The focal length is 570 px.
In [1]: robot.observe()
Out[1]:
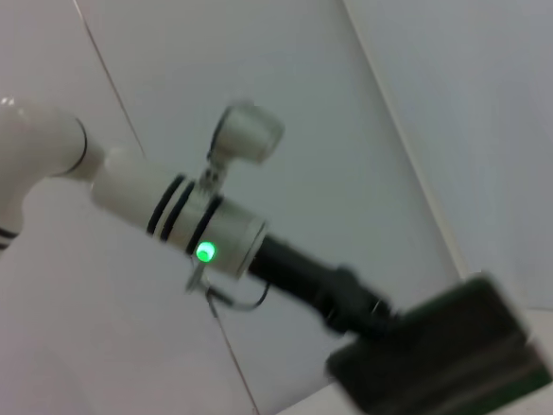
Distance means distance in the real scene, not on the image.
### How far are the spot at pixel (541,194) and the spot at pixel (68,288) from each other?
0.634 m

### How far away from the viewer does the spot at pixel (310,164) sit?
0.867 m

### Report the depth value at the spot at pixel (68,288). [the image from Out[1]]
0.820 m

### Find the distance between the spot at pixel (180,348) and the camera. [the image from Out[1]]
0.851 m

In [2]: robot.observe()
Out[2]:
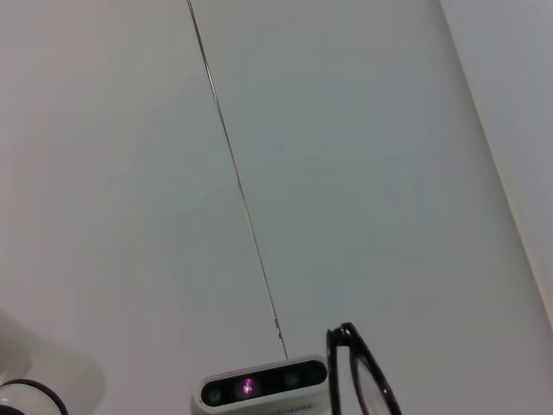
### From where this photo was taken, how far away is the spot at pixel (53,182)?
0.783 m

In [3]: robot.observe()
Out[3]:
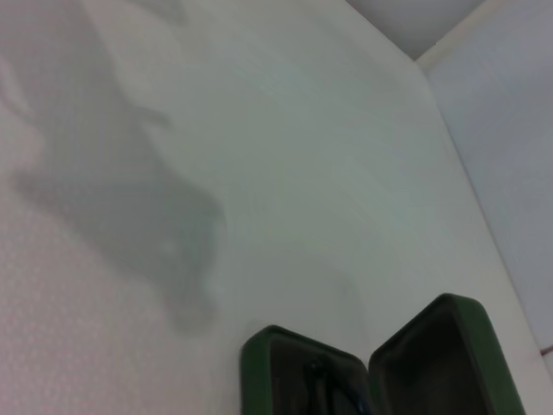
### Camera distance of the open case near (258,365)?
0.215 m

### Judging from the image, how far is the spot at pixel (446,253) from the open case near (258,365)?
0.251 m

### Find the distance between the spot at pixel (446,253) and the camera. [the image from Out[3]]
0.426 m

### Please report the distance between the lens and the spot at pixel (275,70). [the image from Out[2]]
0.787 m

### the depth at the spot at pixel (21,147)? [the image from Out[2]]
0.779 m

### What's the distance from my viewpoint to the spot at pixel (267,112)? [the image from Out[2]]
0.793 m

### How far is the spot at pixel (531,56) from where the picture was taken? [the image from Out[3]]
0.535 m

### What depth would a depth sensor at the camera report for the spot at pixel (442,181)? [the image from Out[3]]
0.512 m

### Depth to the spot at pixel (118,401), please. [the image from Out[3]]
0.178 m

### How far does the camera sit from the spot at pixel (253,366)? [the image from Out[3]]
0.215 m

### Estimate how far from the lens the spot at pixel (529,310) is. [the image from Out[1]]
0.744 m

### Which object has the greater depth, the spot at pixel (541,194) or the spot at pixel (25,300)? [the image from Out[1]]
the spot at pixel (25,300)

